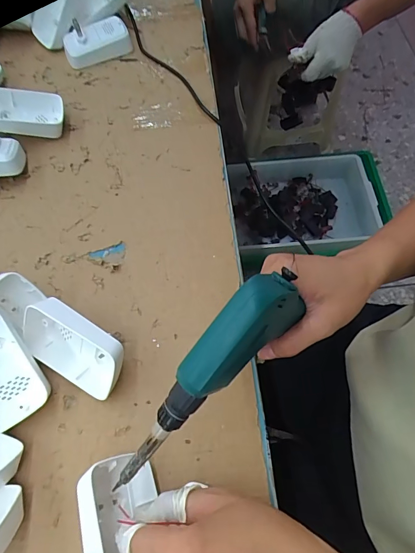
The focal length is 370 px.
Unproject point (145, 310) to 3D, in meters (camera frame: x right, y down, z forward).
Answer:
(-0.061, 0.033, 0.364)

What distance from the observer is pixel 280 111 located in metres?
1.438

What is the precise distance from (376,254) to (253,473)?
212mm

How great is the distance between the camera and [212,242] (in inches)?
15.62

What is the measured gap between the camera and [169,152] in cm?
45.0

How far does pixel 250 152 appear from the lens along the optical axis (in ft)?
4.789

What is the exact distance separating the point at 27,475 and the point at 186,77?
493 mm

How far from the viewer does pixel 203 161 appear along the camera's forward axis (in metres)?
0.441

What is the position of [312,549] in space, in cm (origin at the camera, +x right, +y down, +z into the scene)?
(6.6, 17.1, 23.1)

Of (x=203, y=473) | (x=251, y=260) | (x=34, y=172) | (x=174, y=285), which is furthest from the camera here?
(x=251, y=260)

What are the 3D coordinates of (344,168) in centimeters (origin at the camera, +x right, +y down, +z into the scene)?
(49.0, -38.5, 131.7)

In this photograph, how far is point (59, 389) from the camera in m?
0.332

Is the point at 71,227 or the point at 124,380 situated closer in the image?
the point at 124,380

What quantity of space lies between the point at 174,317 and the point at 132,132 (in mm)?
256

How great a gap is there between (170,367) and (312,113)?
1383mm

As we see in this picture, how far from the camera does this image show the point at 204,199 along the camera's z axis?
0.418 m

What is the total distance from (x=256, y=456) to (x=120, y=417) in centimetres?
12.1

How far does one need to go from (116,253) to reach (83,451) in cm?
19.1

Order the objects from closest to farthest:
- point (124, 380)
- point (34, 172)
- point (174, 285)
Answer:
1. point (124, 380)
2. point (174, 285)
3. point (34, 172)

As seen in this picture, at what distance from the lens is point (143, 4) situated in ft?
1.911

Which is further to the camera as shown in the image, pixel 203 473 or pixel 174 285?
pixel 174 285

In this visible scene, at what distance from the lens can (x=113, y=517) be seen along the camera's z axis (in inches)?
10.88

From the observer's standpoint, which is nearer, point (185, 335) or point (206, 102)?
point (185, 335)
